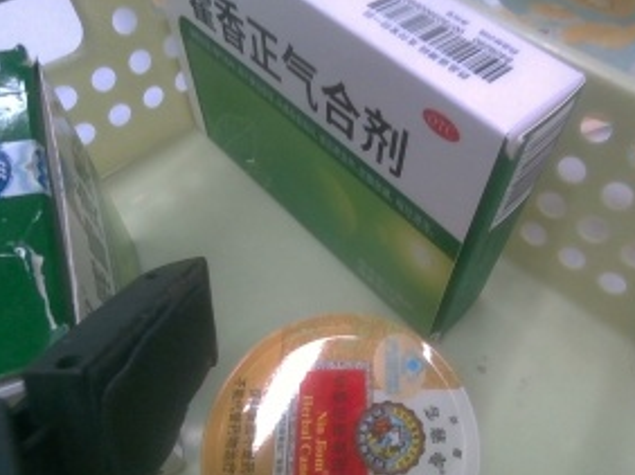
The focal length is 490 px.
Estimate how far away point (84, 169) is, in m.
0.114
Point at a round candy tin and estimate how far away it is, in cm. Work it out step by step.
Position in the image: (341, 437)
Edge pixels: (210, 416), (471, 416)
Size in pixels = 471 − 210 = 261 px
Physical size ≈ 6.7 cm
Distance = focal length × physical size / size in pixels = 490 × 6.7 / 261 = 12.6 cm
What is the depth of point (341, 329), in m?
0.138
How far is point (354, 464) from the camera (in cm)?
11.9
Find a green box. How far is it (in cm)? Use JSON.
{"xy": [19, 260], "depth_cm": 8.5}
